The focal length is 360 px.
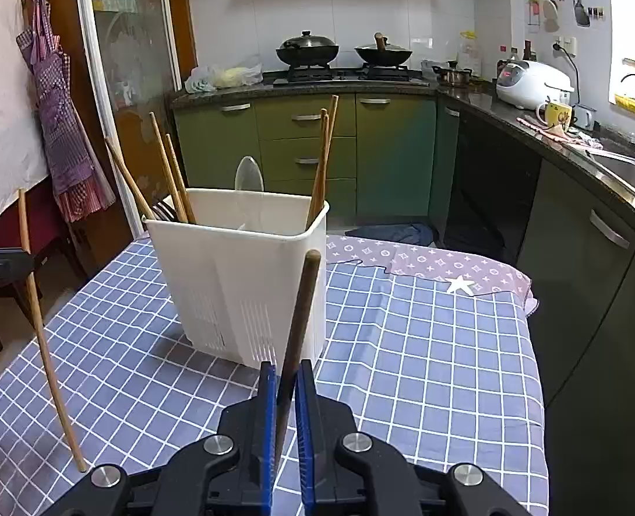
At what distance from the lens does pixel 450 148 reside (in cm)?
147.7

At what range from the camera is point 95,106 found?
39.20 inches

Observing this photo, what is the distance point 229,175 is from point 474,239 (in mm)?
1200

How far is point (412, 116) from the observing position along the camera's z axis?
1.595 m

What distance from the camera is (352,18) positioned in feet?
5.773

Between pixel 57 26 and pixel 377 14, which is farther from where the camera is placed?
pixel 377 14

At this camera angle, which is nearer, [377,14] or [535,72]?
[535,72]

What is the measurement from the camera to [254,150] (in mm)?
1691

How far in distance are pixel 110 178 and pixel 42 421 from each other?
3.729 feet

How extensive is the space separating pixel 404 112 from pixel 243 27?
107.2cm

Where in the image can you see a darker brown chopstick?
(297,312)

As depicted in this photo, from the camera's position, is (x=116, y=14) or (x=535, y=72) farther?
(x=535, y=72)

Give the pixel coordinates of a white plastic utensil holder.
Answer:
(242, 289)

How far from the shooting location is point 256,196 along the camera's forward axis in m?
0.286

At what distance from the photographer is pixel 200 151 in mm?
1683

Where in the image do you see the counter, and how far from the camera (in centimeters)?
[429, 371], 32.2 centimeters

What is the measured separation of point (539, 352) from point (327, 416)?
100.6 centimetres

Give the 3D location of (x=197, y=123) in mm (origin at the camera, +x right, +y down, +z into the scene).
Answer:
(-565, -664, 1596)

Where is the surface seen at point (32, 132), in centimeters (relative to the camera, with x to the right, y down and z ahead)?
(-100.8, -49.1, 93.7)

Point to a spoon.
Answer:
[251, 175]

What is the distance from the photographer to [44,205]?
1.153 meters
